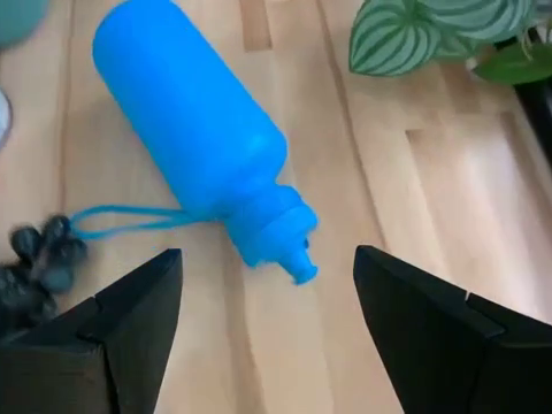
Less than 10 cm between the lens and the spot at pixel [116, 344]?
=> Yep
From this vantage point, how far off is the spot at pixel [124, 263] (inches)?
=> The spot at pixel [124, 263] sits about 9.3 in away.
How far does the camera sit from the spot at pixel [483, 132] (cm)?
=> 29.5 cm.
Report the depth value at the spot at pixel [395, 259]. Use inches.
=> Roughly 4.0 in.
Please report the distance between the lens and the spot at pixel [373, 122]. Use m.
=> It's 0.290 m away.
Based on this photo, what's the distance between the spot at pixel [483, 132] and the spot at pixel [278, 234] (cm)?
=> I'd say 19.8 cm.
